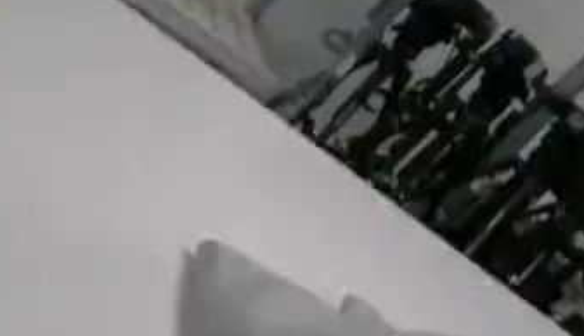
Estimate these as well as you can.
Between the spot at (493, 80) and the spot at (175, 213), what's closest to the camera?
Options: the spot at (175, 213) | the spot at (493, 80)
the spot at (175, 213)
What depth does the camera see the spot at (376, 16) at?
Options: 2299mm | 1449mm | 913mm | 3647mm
913mm
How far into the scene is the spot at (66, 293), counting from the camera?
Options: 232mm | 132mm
232mm
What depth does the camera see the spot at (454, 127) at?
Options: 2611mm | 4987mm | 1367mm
1367mm
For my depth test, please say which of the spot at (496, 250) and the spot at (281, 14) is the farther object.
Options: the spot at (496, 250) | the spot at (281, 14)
the spot at (496, 250)
